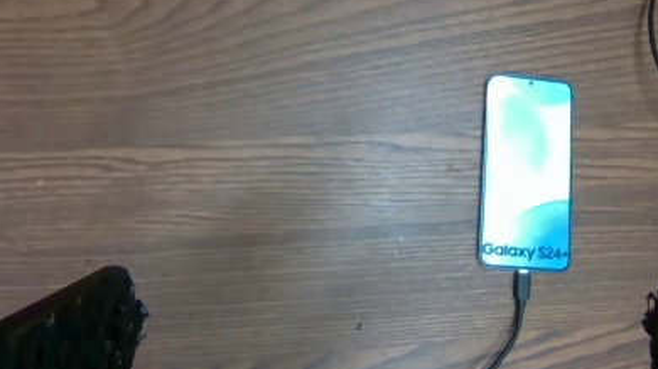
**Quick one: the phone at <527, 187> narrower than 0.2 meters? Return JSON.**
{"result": true}

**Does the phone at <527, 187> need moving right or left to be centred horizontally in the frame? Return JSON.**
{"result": "left"}

